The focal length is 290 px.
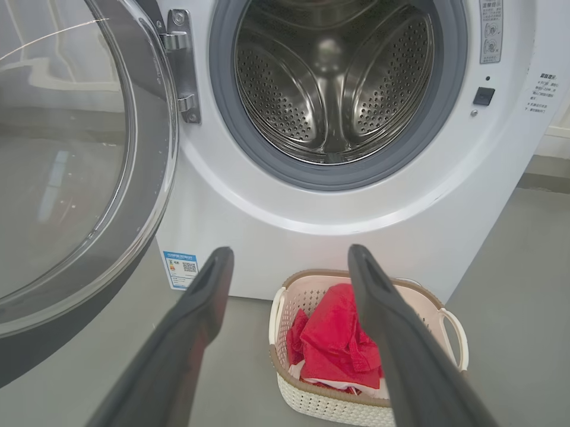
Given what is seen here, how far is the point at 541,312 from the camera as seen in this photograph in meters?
0.650

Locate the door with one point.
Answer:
(22, 172)

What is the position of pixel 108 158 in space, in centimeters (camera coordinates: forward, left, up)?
(29.5, 18.0, 5.7)

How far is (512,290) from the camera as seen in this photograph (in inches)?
27.69

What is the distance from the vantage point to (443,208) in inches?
17.66

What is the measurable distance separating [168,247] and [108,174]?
0.293m

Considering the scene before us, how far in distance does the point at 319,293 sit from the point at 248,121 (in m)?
0.343

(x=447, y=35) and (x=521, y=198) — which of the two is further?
(x=521, y=198)

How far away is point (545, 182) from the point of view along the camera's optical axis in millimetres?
1167

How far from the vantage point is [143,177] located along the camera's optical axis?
30.2 centimetres

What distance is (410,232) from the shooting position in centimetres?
48.2

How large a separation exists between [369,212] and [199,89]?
32.6 centimetres

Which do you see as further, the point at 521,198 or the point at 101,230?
the point at 521,198

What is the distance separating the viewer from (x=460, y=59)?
344 mm

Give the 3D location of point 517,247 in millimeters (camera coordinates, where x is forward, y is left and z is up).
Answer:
(845, -703, -102)

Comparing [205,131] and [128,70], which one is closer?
[128,70]

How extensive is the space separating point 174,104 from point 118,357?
1.665 feet

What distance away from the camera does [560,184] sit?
1.159m
